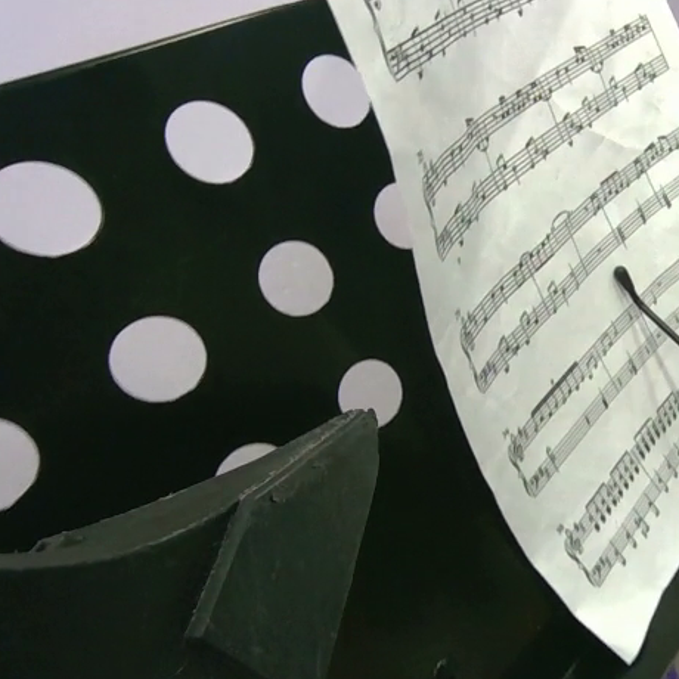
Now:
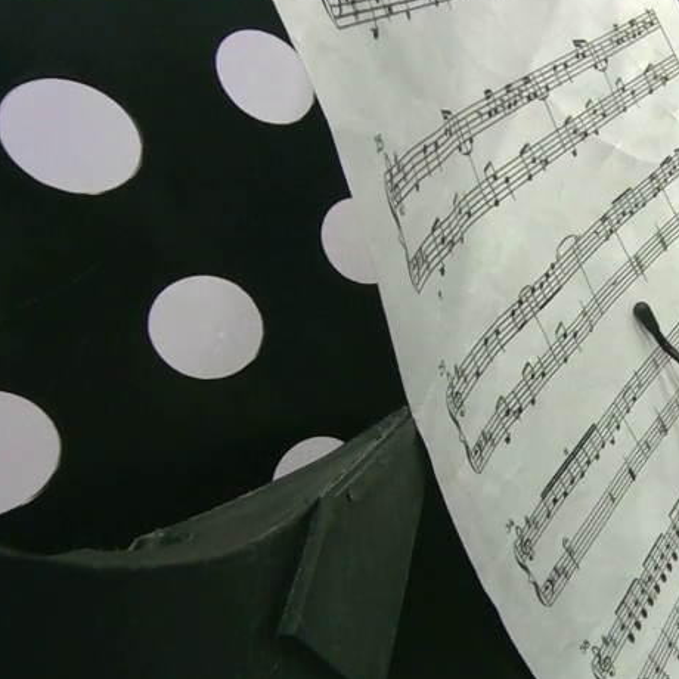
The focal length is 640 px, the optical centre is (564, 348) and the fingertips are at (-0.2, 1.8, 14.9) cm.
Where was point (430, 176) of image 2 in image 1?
[455, 172]
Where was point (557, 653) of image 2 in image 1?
[538, 531]
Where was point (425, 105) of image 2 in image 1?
[454, 120]
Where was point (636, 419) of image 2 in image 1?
[611, 360]
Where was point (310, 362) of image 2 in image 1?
[365, 305]
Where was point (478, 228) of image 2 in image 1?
[490, 207]
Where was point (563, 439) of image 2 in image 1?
[551, 372]
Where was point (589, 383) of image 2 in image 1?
[574, 329]
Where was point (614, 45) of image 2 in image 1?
[610, 48]
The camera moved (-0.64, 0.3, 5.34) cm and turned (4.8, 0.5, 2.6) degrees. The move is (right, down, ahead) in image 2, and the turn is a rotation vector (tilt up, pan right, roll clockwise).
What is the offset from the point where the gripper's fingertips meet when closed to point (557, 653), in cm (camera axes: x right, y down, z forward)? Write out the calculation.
Same point in image 1: (538, 531)
Lens distortion: small
Without the rotation = (538, 531) rotated by (-4.8, -0.5, -2.6) degrees = (541, 592)
Parallax in y = 592 - 653 = -61 px
Pixels from centre = 592 - 348 = 244 px
Depth = (focal length * move down - pixels from centre * move ahead) / parallax = (640 * 0.3 - 244 * 5.34) / (-61) = (192 - 1302.96) / (-61) = -1110.96 / (-61) = 18.2 cm
Right of the camera = (x - centre x) * depth / focal length = (557 - 564) * 18.2 / 640 = -0.2 cm
Down from the camera = (y - centre y) * depth / focal length = (653 - 348) * 18.2 / 640 = 8.7 cm
Offset = (right, down, depth) - fingertips = (-0.2, 8.7, 18.2) - (-0.2, 1.8, 14.9) = (0.0, 6.9, 3.3) cm
Between the fingers? no
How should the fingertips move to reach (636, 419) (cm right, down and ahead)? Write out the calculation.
Same point in image 1: (611, 360)
Lens distortion: small
Without the rotation = (611, 360) rotated by (-4.8, -0.5, -2.6) degrees = (607, 412)
Parallax in x = 607 - 636 = -29 px
Pixels from centre = 607 - 564 = 43 px
Depth = (focal length * move right - pixels from centre * move ahead) / parallax = (640 * (-0.64) - 43 * 5.34) / (-29) = (-409.6 - 229.62) / (-29) = -639.22 / (-29) = 22.0 cm
Right of the camera = (x - centre x) * depth / focal length = (636 - 564) * 22.0 / 640 = 2.5 cm
Down from the camera = (y - centre y) * depth / focal length = (419 - 348) * 22.0 / 640 = 2.4 cm
Offset = (right, down, depth) - fingertips = (2.5, 2.4, 22.0) - (-0.2, 1.8, 14.9) = (2.7, 0.6, 7.1) cm
Between the fingers? no
